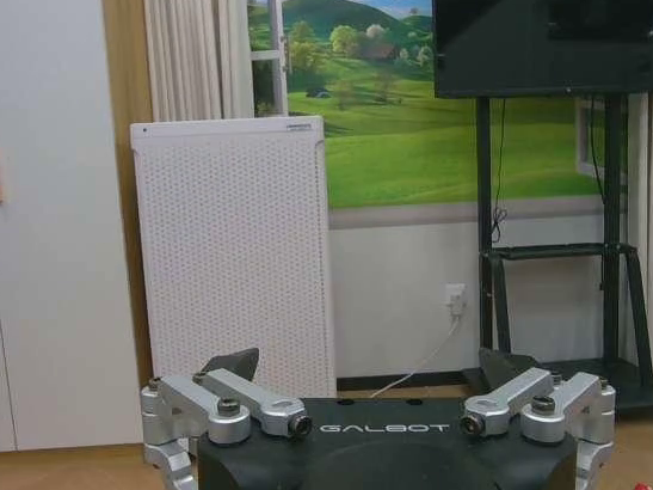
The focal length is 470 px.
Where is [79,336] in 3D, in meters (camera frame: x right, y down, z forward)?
(-0.760, 0.282, 1.474)

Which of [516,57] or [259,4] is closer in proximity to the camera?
[516,57]

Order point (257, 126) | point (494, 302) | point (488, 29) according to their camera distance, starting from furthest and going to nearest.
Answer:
1. point (494, 302)
2. point (488, 29)
3. point (257, 126)

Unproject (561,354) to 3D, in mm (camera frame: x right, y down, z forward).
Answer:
(1017, 473, 1984)

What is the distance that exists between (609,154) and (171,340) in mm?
1720

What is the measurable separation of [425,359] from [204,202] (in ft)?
3.790

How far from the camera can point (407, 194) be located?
190.5cm

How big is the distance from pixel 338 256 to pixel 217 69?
835mm

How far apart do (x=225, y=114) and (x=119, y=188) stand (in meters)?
0.474

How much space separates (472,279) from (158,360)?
1243 millimetres

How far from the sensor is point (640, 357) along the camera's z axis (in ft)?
5.495

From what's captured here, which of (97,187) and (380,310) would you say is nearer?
(97,187)

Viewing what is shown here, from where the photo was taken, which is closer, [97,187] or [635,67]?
[97,187]

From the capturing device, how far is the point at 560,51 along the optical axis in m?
1.595

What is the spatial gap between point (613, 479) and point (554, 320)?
76.8 cm

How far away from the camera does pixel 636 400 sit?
5.142 feet

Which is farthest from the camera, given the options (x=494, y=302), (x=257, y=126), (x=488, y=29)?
(x=494, y=302)

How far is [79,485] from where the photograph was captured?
1450 mm

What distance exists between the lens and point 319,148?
1.378 meters

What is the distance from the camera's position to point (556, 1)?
1574 mm

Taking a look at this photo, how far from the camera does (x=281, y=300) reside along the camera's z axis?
4.661 feet

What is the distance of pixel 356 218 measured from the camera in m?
1.918

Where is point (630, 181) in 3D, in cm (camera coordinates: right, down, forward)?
(121.8, -25.6, 182.6)
